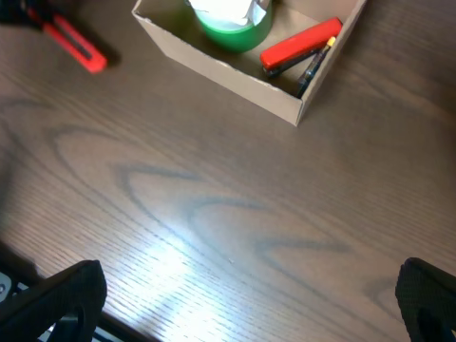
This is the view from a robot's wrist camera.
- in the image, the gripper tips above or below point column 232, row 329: above
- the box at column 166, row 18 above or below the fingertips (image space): above
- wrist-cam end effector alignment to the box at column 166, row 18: 3.8 in left, then 3.3 in up
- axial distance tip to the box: 12.4 in
